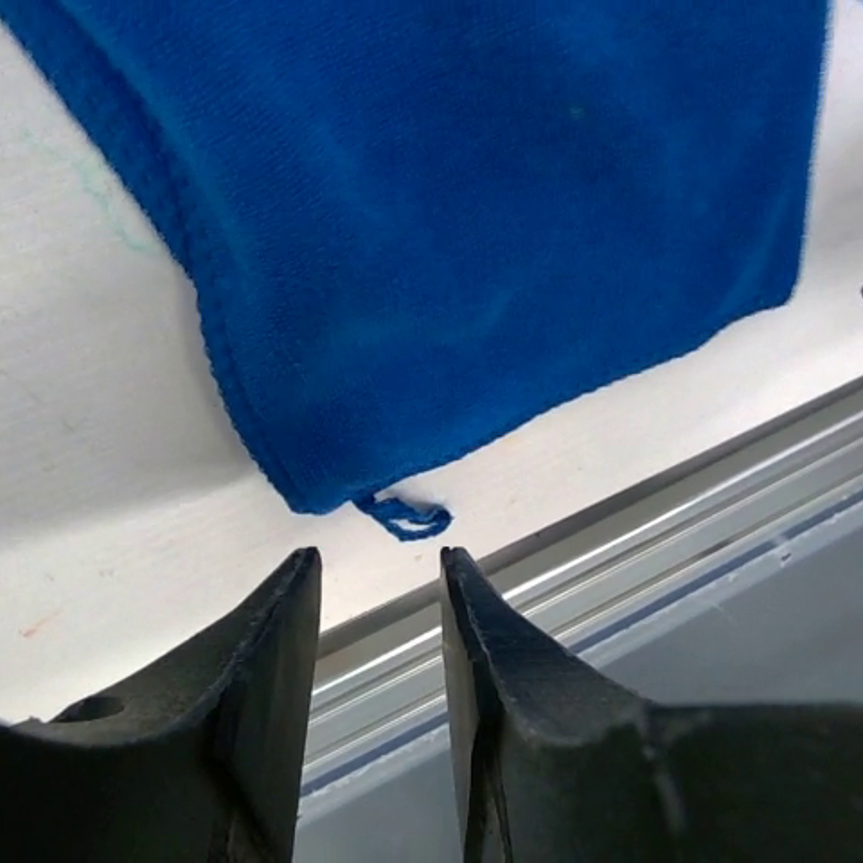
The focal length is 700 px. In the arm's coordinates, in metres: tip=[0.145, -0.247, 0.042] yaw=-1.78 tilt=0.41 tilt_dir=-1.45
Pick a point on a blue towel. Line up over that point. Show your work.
Blue towel: at (448, 216)
Spot straight below the gripper: (341, 468)
Gap right in the image ≈ 0.027 m
Gap up in the image ≈ 0.057 m
Image right, in the arm's axes = (cos(yaw), sin(yaw)) = (cos(-1.78), sin(-1.78)) = (-0.208, -0.978)
Image up, in the arm's axes = (-sin(yaw), cos(yaw)) = (0.978, -0.208)
Move = gap right * image right + gap up * image up = 0.027 * (-0.208, -0.978) + 0.057 * (0.978, -0.208) = (0.050, -0.038) m
New position = tip + move = (0.145, -0.247) + (0.050, -0.038) = (0.195, -0.285) m
Length of the move = sqrt(0.050^2 + (-0.038)^2) = 0.063 m
Lined up before the move (within 0.02 m)? 0.063 >= 0.02, so no
